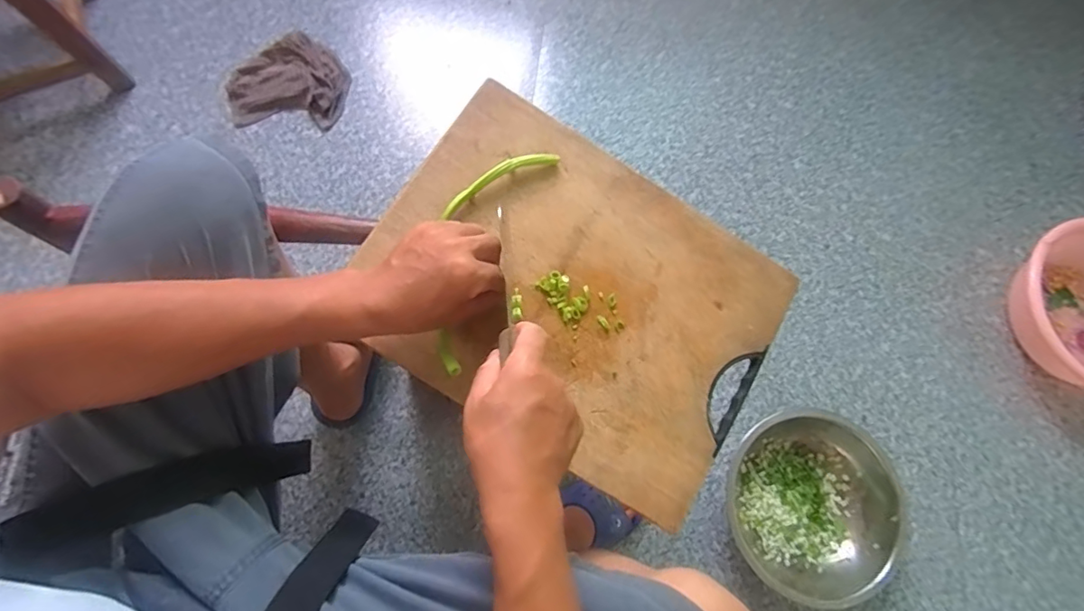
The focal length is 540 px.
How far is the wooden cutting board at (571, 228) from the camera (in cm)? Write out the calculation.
Opposite edges: (401, 190), (740, 408)
Real size ≈ 39.4 cm
Size in pixels = sqrt((740 - 401)^2 + (408 - 190)^2) = 403 px
Distance from the camera = focal length * real size / size in pixels = 540 * 39.4 / 403 = 52.8 cm
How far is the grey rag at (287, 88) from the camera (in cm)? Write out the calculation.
Opposite edges: (225, 82), (351, 82)
Real size ≈ 22.5 cm
Size in pixels = 351 - 225 = 126 px
Distance from the camera = focal length * real size / size in pixels = 540 * 22.5 / 126 = 96.4 cm
